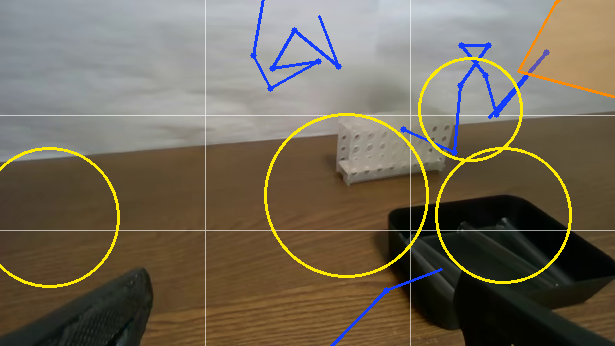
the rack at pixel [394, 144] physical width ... 4 inches
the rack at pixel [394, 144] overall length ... 7 inches
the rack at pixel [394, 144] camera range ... 19 inches
